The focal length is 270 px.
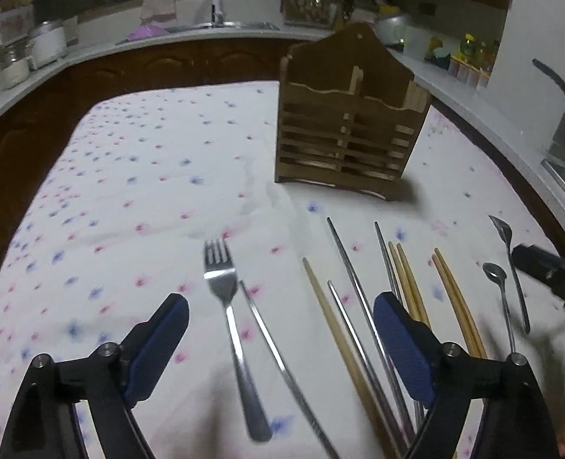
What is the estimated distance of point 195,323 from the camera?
0.18 m

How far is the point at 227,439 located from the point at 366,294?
155 mm

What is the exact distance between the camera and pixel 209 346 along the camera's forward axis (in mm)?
171

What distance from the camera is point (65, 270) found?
7.43 inches

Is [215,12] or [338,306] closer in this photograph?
[338,306]

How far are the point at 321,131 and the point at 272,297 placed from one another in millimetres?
161

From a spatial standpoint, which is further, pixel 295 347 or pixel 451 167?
pixel 451 167

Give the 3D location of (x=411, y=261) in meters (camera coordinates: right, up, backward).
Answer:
(0.127, -0.031, -0.239)

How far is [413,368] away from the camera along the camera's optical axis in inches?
2.83

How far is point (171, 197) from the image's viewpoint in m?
0.26

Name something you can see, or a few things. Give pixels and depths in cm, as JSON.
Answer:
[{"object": "metal chopstick", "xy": [289, 378], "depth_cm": 16.2}, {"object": "tablecloth", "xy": [141, 182], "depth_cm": 27.6}, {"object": "big fork", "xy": [231, 329], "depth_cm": 18.2}]

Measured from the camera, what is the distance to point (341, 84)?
0.847 feet

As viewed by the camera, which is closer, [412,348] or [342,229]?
[412,348]

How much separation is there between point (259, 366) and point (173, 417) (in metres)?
0.07

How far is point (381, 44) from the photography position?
221 millimetres

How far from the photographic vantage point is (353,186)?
293 millimetres

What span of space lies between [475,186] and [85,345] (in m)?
0.53

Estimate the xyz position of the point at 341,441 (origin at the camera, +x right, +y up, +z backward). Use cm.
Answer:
(4.0, -14.1, -13.2)
